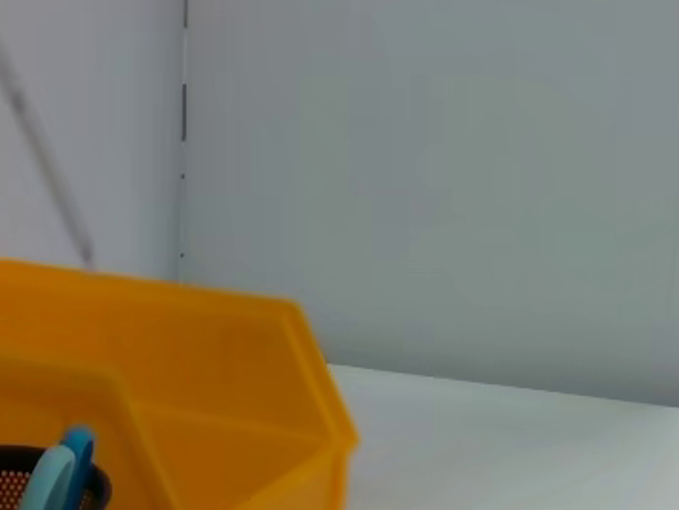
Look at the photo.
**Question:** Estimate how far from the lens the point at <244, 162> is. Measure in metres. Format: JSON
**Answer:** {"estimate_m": 0.897}

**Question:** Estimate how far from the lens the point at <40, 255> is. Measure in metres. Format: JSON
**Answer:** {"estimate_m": 0.711}

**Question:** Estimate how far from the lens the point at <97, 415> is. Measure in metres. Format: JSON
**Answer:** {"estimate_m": 0.414}

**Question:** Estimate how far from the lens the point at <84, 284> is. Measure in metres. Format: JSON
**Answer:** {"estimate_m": 0.568}

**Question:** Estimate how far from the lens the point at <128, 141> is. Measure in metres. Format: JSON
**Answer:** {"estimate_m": 0.817}

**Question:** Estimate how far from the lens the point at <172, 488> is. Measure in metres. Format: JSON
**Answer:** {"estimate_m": 0.403}

